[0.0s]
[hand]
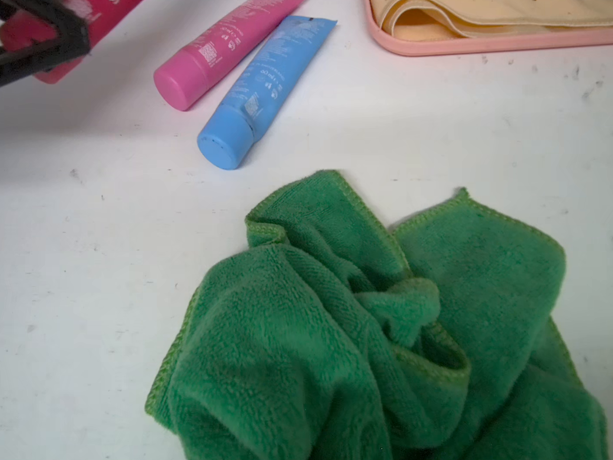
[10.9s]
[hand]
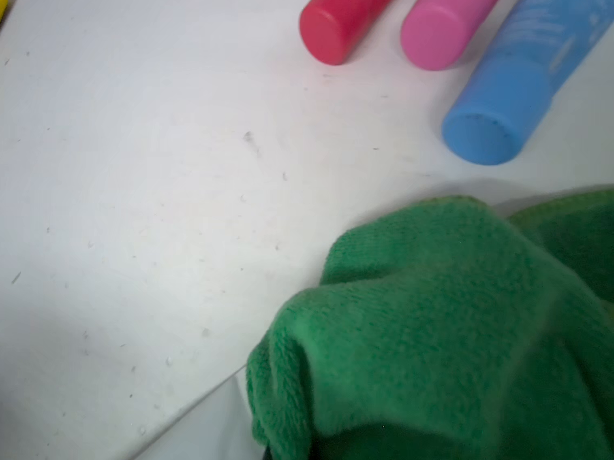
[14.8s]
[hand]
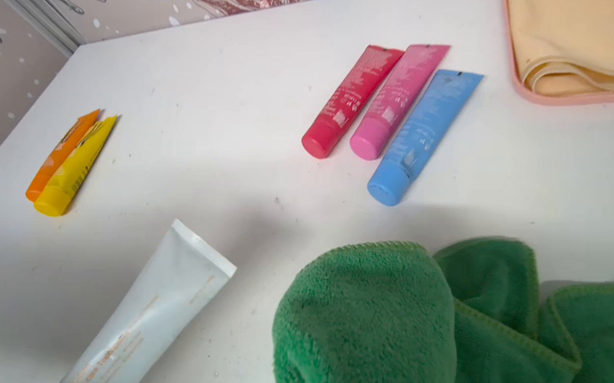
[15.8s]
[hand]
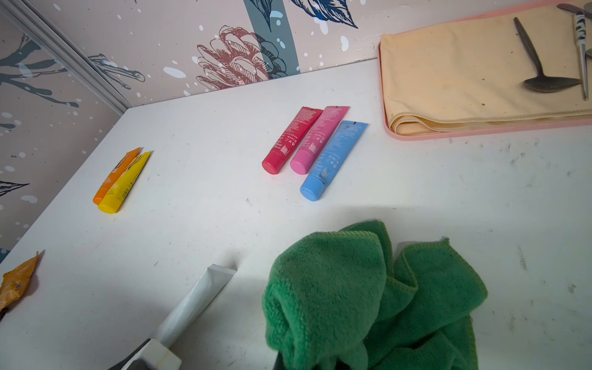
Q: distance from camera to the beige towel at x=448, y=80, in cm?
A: 31.6 centimetres
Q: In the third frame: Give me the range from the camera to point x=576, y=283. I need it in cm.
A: 19.4 centimetres
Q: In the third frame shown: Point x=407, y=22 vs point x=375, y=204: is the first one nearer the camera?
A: no
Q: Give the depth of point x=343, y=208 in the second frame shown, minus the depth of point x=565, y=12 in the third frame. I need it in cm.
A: -15.9 centimetres
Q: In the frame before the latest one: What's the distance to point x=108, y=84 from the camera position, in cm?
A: 54.5 centimetres
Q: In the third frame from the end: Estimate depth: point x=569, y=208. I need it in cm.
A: 9.8 centimetres
